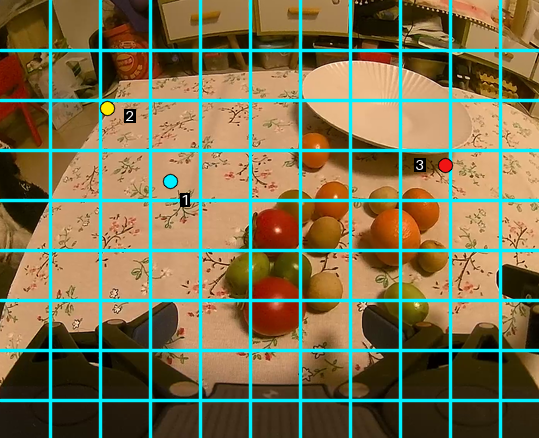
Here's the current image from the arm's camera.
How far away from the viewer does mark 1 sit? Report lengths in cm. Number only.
28.6

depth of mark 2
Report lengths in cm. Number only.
112.3

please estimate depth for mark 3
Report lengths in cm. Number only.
28.2

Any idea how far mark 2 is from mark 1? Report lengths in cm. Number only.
116.8

